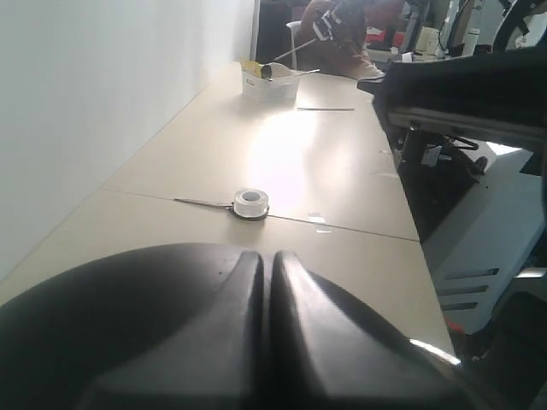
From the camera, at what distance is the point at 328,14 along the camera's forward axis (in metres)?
1.617

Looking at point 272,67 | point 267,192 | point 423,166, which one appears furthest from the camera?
point 272,67

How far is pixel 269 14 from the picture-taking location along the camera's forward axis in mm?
1988

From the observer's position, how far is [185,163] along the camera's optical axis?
3.305ft

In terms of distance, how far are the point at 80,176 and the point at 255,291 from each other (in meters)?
0.777

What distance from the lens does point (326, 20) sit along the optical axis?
161.9 centimetres

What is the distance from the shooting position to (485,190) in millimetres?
1216

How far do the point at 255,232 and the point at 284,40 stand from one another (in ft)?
4.792

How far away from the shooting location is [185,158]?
3.377 feet

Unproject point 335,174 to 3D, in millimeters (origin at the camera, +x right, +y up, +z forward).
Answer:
(157, 28, 1033)

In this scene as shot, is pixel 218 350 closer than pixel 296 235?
Yes

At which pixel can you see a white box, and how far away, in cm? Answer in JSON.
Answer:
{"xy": [267, 84], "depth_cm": 141.9}

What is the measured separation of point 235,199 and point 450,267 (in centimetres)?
87.1

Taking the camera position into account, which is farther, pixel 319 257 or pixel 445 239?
pixel 445 239

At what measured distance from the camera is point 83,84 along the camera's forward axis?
2.367 ft

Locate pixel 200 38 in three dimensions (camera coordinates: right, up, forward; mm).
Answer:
(-216, 449, 1281)

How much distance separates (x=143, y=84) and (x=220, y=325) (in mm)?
961

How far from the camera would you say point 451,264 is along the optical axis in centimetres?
136.3
